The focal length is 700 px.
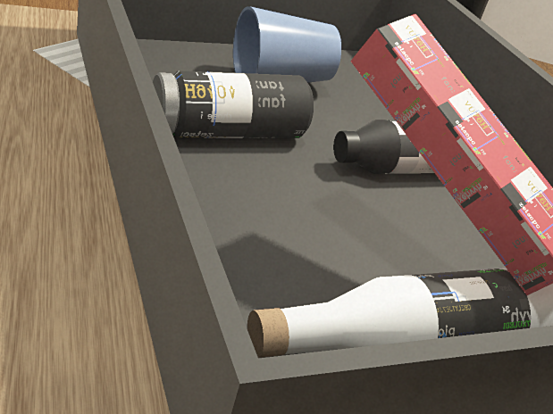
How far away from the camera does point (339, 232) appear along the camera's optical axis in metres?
0.598

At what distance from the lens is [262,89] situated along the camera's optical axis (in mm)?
651

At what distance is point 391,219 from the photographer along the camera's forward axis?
0.631 m

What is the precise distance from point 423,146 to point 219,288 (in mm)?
225

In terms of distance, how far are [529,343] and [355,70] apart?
570 mm

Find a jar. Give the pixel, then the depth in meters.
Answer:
[235, 104], 0.639 meters

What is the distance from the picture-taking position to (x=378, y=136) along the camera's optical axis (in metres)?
0.654

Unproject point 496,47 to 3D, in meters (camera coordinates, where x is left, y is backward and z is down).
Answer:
(-0.223, -0.719, -0.162)

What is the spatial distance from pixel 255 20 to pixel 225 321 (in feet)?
1.694

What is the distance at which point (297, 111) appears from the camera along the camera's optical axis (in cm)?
66.3

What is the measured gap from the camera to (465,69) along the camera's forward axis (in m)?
0.764

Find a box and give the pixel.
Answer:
[473, 154]

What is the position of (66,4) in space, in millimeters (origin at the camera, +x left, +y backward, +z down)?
(763, -2512, -735)

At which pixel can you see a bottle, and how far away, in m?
[411,312], 0.452 m

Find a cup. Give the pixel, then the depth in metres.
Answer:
(285,45), 0.725 metres

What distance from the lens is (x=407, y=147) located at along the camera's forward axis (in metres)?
0.659

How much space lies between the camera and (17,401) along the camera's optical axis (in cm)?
40.4

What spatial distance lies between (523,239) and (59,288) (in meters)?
0.317
